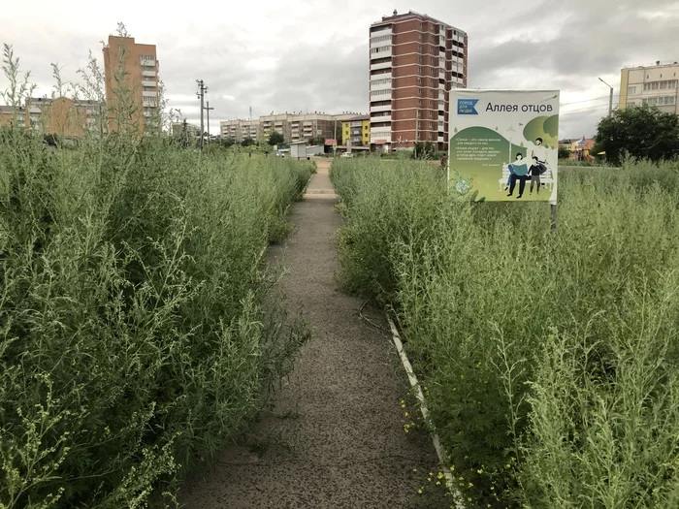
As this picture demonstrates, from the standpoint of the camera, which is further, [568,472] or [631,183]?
[631,183]

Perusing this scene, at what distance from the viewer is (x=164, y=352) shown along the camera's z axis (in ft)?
9.43

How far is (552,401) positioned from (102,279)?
2.14 meters

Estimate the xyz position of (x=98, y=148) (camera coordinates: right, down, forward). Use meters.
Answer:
(-1.77, -0.78, 3.85)

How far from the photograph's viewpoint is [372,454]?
354cm

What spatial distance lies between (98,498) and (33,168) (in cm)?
207

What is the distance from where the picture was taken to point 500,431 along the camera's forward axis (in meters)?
2.90

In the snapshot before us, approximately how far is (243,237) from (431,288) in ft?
6.22

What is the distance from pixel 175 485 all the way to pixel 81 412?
39.7 inches

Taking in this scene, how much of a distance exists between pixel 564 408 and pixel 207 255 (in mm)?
2237

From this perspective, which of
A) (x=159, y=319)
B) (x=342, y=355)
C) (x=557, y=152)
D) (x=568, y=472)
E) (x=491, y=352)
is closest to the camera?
(x=568, y=472)

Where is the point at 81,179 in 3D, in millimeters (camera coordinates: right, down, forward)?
(-1539, -446, 3135)

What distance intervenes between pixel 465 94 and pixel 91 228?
6.01m

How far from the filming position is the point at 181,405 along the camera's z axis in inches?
111

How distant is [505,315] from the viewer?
3.23 m

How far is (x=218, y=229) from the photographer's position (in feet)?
13.5

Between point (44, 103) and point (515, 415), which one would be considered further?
point (44, 103)

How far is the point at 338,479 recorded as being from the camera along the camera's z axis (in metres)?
3.28

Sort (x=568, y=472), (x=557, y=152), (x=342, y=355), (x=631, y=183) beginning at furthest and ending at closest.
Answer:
(x=631, y=183) > (x=557, y=152) > (x=342, y=355) > (x=568, y=472)

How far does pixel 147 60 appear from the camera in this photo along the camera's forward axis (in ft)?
19.0

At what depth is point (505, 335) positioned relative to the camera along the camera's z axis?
3.28 m

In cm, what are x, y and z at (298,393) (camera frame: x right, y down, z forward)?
(-35, 118, 446)

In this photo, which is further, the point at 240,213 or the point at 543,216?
the point at 543,216
